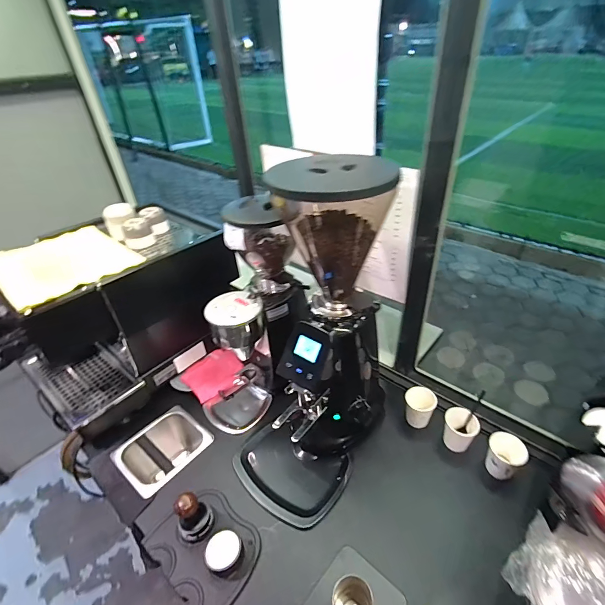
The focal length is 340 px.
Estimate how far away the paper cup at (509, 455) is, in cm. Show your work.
Edges: (501, 431), (501, 481)
Actual size ≈ 10.4 cm
Size in the image = 481 − 431 = 50 px
Depth = focal length × actual size ÷ size in the image = 340 × 10.4 ÷ 50 = 70.7 cm
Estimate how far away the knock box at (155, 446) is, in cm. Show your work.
Edges: (126, 479), (194, 419)
Actual size ≈ 22.2 cm
Size in the image = √((194 − 126)² + (479 − 419)²) = 91 px
Depth = focal length × actual size ÷ size in the image = 340 × 22.2 ÷ 91 = 82.9 cm
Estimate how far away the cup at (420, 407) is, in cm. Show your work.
Edges: (420, 386), (420, 429)
Actual size ≈ 10.2 cm
Size in the image = 429 − 386 = 43 px
Depth = focal length × actual size ÷ size in the image = 340 × 10.2 ÷ 43 = 80.7 cm
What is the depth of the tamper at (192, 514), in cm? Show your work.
Edges: (191, 492), (191, 543)
Actual size ≈ 9.4 cm
Size in the image = 543 − 492 = 51 px
Depth = focal length × actual size ÷ size in the image = 340 × 9.4 ÷ 51 = 62.7 cm
